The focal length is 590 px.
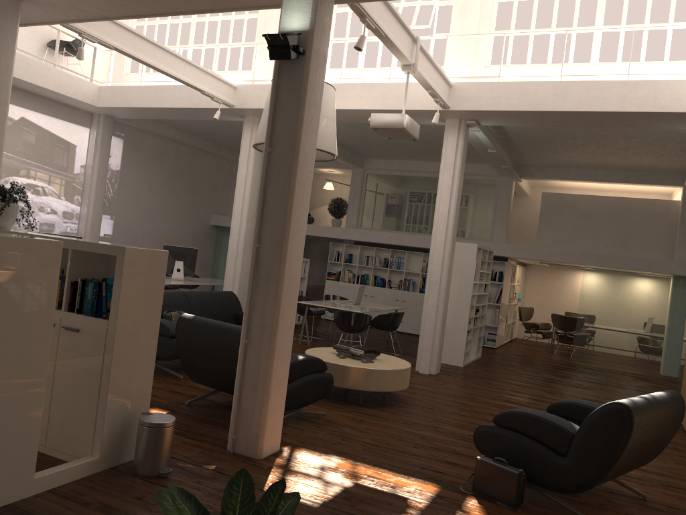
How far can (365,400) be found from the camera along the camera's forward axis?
28.7 feet

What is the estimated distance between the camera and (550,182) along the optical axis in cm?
1941

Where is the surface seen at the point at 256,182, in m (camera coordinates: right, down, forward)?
(-2.00, -1.72, 13.72)

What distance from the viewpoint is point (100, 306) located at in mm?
5165

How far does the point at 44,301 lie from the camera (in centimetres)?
435

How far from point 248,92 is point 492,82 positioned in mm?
5175

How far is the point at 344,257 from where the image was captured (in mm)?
18984

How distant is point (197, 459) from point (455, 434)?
3429 millimetres

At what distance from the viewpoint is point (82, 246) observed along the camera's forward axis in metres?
5.22

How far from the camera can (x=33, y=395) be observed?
436 centimetres

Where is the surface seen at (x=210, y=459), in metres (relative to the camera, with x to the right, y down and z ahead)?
(-1.26, 1.91, 5.64)

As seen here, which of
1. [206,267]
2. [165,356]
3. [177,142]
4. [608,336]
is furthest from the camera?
[206,267]

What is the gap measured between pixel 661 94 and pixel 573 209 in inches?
311

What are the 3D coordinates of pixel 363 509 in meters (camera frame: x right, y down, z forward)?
(0.17, 2.08, 4.91)

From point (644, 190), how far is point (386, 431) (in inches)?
604

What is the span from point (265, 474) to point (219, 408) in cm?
216

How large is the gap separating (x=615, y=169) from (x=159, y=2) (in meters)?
13.1

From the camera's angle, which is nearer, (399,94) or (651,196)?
(399,94)

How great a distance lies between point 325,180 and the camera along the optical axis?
2426 centimetres

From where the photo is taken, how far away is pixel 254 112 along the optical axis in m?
13.1

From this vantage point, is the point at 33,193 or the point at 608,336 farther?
the point at 608,336

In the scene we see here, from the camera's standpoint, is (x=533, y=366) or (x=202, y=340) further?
(x=533, y=366)

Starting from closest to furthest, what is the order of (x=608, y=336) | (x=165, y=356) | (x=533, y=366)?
(x=165, y=356), (x=533, y=366), (x=608, y=336)
